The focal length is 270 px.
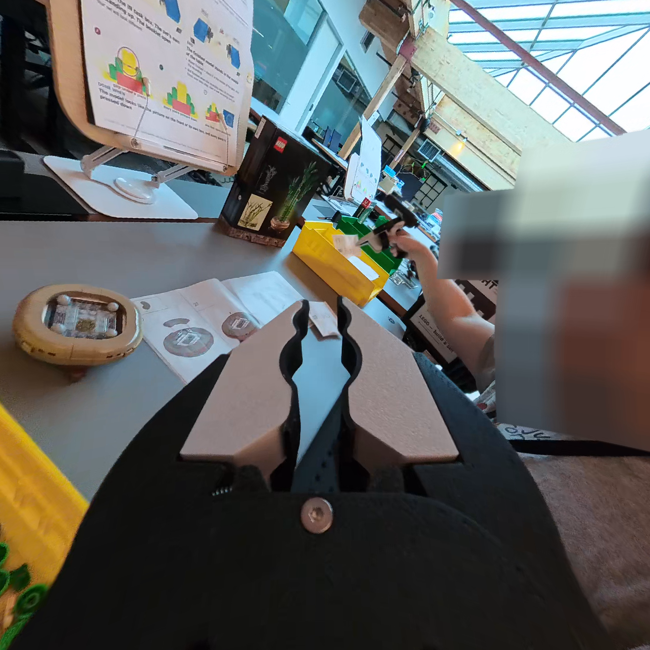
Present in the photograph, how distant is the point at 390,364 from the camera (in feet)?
0.30

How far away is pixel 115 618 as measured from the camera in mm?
39

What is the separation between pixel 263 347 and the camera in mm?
98

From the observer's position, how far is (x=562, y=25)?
4.82 m

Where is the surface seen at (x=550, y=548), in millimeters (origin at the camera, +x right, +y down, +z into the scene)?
(41, 40, 49)

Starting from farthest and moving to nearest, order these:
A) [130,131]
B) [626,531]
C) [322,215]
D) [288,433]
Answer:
[322,215]
[130,131]
[626,531]
[288,433]

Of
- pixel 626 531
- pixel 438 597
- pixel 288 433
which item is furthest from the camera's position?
pixel 626 531

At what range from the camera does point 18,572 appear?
0.18 meters

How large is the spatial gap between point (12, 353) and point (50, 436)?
0.10 meters

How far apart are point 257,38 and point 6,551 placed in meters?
6.39

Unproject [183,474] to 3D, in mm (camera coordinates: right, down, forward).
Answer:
(-31, 33, 61)

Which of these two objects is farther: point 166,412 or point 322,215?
point 322,215

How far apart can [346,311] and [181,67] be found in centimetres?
56.6

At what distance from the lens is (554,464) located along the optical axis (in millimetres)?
310

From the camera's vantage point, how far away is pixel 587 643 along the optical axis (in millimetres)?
40

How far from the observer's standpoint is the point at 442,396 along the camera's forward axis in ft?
0.26

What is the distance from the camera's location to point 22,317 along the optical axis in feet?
0.80

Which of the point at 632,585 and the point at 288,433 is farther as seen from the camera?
the point at 632,585

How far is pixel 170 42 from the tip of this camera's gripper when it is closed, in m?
0.53

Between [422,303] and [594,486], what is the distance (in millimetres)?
691

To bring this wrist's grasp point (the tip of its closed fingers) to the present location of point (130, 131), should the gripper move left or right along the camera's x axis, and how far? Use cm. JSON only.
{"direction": "left", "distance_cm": 28.6}

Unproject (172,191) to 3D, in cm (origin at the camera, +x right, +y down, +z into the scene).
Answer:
(-36.8, -32.3, 66.0)

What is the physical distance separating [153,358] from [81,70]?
370 mm

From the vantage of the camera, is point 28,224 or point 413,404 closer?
point 413,404

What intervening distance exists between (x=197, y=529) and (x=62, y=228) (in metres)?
0.54

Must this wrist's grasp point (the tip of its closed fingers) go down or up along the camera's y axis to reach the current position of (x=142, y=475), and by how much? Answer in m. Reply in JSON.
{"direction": "down", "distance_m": 0.048}

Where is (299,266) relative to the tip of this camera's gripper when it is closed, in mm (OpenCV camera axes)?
(-75, -159, 652)
